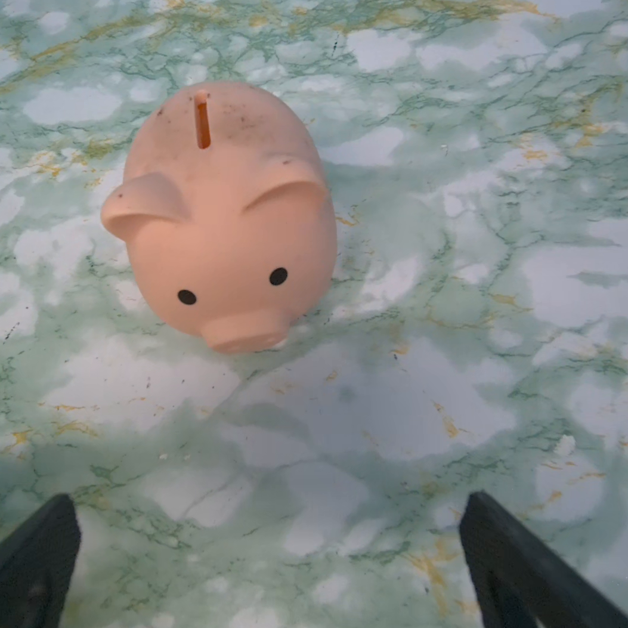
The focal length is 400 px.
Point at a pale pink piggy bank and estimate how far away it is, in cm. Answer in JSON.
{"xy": [219, 210], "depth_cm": 14.4}
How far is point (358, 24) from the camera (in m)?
0.313
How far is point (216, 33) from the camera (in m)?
0.330
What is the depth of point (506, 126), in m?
0.260
